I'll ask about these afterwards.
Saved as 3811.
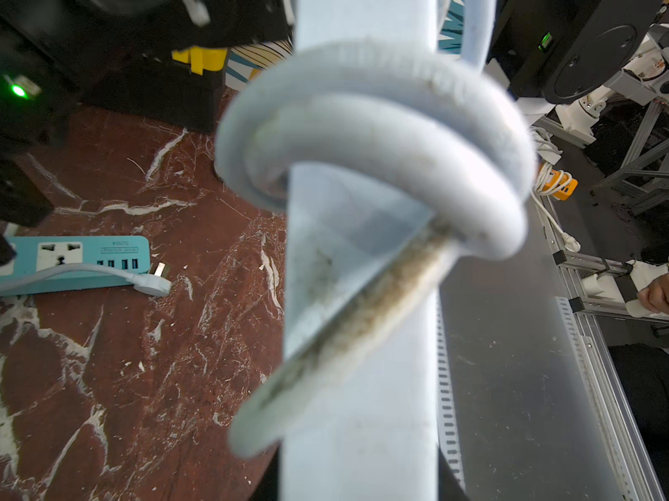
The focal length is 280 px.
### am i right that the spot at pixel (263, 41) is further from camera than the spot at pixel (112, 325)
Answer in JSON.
{"value": false}

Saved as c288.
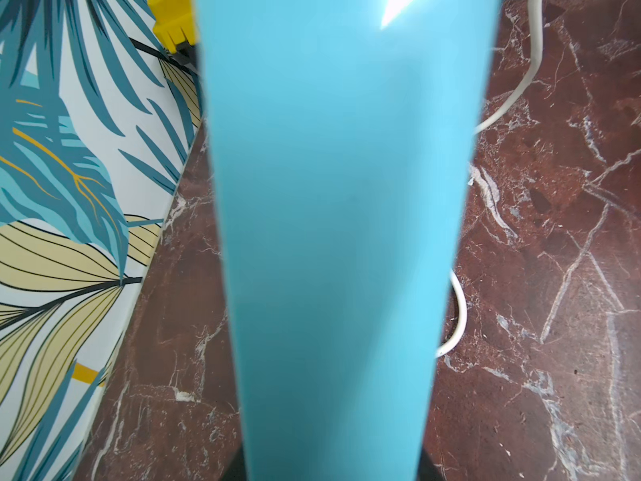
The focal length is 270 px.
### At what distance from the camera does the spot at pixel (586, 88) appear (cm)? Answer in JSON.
{"value_cm": 29.9}

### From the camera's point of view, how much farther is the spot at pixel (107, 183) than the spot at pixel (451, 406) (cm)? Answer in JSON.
{"value_cm": 21.2}

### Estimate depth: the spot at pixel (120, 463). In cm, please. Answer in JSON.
{"value_cm": 37.5}

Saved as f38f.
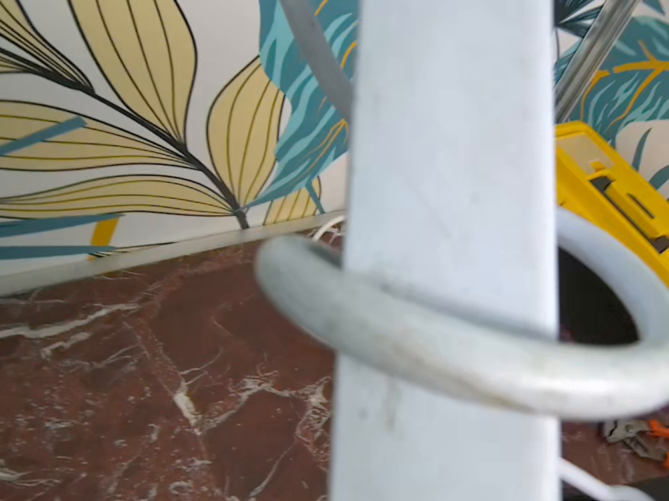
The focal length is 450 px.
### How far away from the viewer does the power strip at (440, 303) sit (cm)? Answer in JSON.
{"value_cm": 5.3}

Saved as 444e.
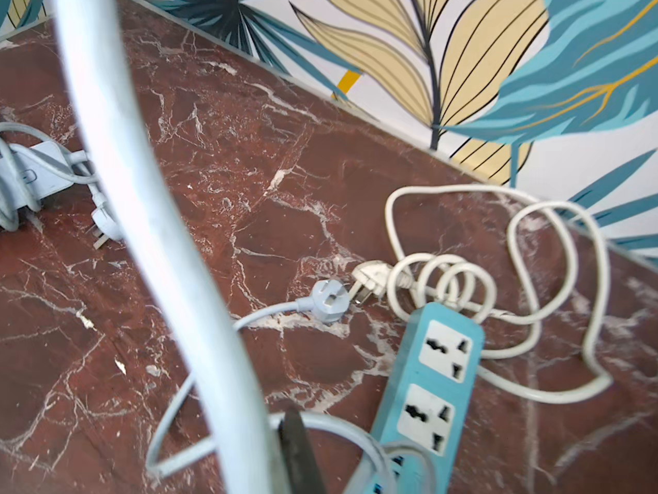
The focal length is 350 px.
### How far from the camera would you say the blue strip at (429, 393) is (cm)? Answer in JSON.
{"value_cm": 28.0}

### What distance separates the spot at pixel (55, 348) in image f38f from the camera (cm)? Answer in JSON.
{"value_cm": 46.8}

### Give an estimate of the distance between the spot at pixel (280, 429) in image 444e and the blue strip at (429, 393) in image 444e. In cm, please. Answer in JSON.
{"value_cm": 21.9}

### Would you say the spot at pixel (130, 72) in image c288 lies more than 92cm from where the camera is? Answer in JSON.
{"value": false}

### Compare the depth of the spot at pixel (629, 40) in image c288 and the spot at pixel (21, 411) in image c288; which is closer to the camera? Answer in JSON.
{"value": "spot at pixel (629, 40) in image c288"}

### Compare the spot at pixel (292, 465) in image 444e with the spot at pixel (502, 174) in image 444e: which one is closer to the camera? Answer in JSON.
{"value": "spot at pixel (292, 465) in image 444e"}

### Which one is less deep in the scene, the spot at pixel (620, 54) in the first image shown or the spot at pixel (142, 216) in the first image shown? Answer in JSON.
{"value": "spot at pixel (620, 54) in the first image shown"}

